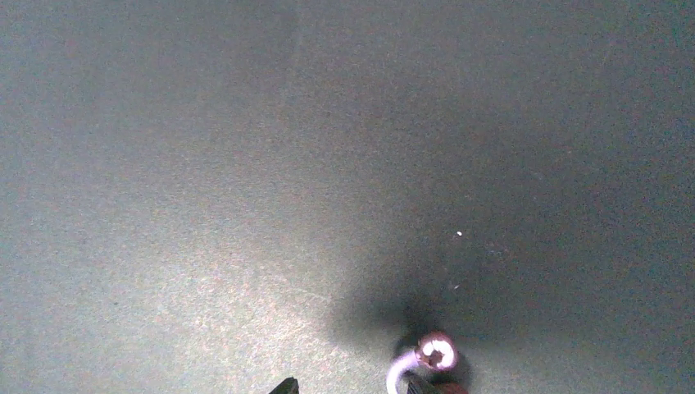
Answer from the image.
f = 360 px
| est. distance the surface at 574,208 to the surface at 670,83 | 5 cm. |
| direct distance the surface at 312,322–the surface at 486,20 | 12 cm. |
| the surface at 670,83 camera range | 11 cm. |
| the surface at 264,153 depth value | 13 cm. |
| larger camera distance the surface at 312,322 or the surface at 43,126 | The surface at 43,126. |
